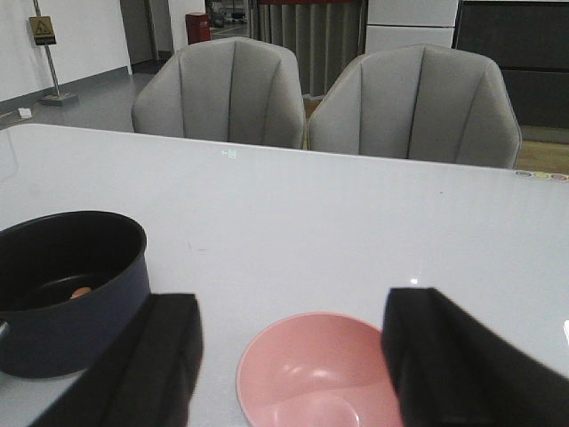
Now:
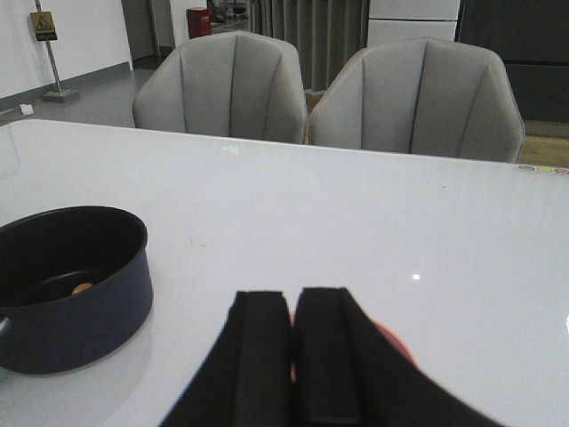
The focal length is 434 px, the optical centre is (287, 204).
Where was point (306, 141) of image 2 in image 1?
[304, 146]
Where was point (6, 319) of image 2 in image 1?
[5, 324]
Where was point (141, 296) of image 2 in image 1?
[140, 301]
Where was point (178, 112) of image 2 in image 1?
[177, 117]
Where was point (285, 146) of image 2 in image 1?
[284, 151]
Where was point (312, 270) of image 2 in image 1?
[310, 275]
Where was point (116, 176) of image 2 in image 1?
[114, 181]
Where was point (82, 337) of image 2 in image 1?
[80, 342]
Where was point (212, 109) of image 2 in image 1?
[211, 114]
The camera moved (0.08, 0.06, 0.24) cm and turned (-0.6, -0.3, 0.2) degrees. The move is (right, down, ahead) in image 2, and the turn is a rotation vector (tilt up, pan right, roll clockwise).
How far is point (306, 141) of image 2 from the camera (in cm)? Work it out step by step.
Same point in image 1: (304, 146)
Lens distortion: small
With the camera's turn undone = (304, 146) rotated by (0.6, 0.3, -0.2) degrees = (306, 141)
Parallax in x = 306 - 306 = 0 px, too small to triangulate
Depth by eye ≈ 103.5 cm
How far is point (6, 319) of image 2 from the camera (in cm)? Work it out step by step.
Same point in image 1: (5, 324)
Lens distortion: small
With the camera's turn undone = (5, 324) rotated by (0.6, 0.3, -0.2) degrees = (9, 320)
Parallax in x = 9 - 6 = 3 px, too small to triangulate
Depth by eye ≈ 33.7 cm
